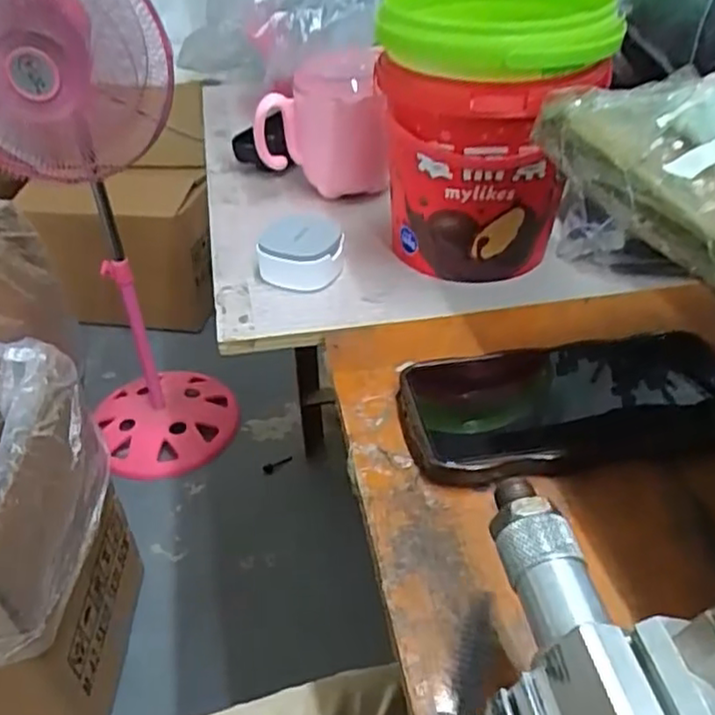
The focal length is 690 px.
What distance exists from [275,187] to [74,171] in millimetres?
540

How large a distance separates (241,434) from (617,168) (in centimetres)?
115.4

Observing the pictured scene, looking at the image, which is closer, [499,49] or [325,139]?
[499,49]

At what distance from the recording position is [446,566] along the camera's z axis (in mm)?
288

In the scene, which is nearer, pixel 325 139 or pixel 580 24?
pixel 580 24

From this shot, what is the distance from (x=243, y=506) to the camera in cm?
123.7

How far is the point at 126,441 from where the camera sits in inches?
52.20

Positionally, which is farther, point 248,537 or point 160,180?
point 160,180

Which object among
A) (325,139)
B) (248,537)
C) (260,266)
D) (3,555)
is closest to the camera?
(260,266)

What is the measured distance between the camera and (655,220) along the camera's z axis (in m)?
0.258

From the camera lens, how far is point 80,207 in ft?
4.805

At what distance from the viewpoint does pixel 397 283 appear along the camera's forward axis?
461 millimetres

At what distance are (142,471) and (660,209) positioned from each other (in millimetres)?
1191

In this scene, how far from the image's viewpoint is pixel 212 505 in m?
1.240

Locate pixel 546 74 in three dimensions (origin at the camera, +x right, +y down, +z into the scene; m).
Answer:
(0.097, -0.145, 0.374)

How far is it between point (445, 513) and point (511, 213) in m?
0.205

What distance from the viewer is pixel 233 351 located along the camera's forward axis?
1.390 ft

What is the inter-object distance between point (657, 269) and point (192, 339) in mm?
1336

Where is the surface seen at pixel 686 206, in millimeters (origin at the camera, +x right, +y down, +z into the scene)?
(111, -51, 246)

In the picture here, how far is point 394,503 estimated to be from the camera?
0.314 metres

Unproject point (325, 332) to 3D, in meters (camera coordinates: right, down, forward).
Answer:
(-0.020, -0.015, 0.422)

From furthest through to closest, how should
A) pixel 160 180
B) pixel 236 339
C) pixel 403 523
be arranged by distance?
pixel 160 180 > pixel 236 339 > pixel 403 523

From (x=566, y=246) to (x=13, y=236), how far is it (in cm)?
103.6
